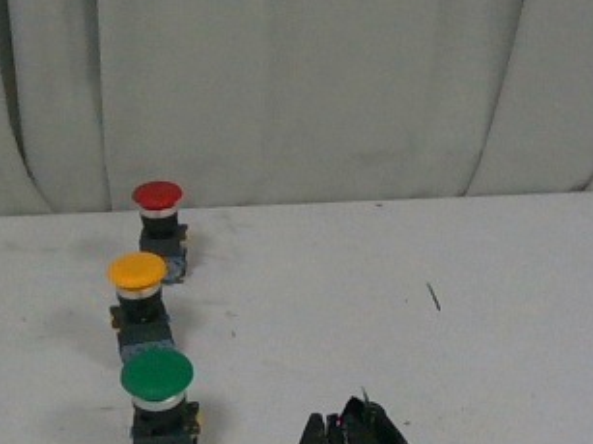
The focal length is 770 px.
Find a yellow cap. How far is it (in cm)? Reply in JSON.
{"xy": [138, 271], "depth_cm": 48.8}
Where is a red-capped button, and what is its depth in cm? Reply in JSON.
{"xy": [159, 194], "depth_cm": 58.6}
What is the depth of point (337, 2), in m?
0.60
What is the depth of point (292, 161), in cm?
69.4
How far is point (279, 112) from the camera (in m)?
0.66
